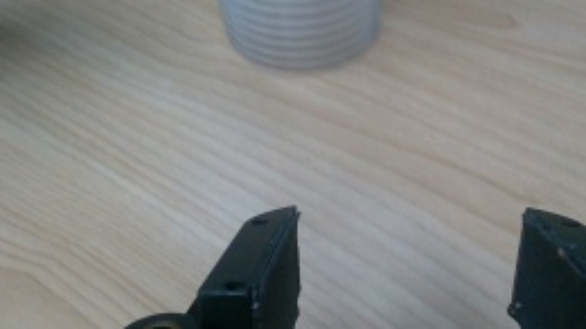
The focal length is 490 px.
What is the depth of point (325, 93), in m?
0.204
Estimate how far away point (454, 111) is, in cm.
19.9
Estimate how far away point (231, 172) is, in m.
0.180
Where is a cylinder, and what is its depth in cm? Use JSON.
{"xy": [298, 10], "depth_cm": 18.7}
